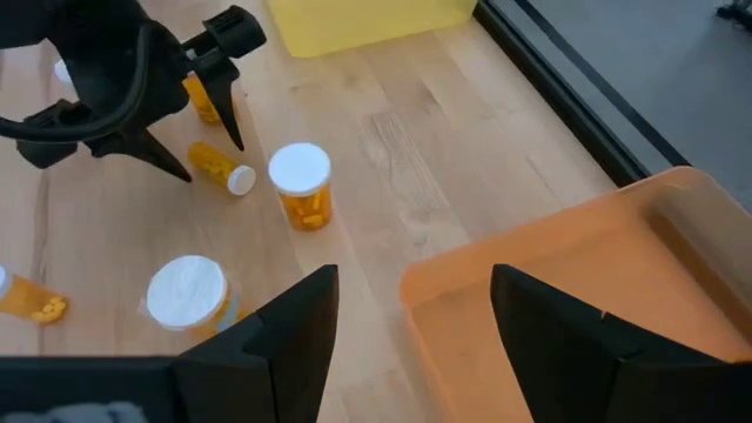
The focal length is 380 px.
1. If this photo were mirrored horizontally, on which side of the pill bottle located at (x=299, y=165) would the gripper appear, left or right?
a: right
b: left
b
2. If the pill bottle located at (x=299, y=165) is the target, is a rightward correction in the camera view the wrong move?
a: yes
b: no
a
